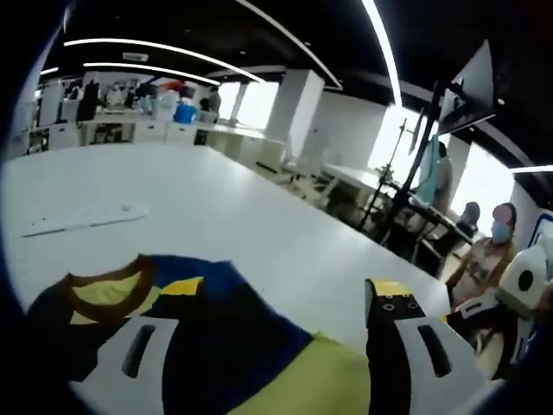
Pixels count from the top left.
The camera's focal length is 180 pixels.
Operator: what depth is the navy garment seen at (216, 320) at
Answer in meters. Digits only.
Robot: 0.150
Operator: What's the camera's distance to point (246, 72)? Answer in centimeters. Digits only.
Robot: 441.8
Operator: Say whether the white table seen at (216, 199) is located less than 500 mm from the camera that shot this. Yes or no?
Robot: yes
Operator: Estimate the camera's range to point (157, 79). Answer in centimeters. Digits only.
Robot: 357.6
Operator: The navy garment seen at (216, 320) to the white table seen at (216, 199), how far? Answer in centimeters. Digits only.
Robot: 30.0
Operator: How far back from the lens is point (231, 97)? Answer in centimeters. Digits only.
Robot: 515.9
